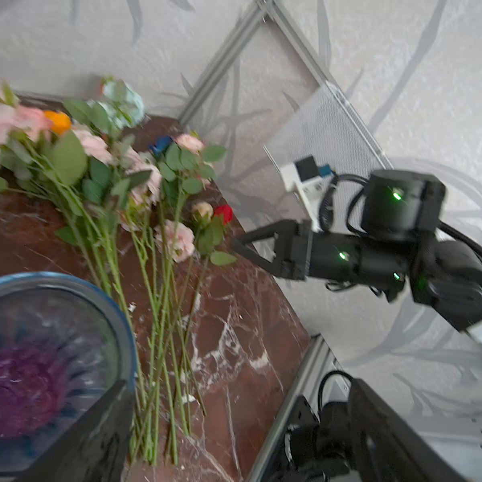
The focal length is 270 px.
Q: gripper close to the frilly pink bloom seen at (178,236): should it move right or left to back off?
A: right
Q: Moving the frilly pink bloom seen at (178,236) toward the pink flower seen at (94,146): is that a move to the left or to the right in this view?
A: left
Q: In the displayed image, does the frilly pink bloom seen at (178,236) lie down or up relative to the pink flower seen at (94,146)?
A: down
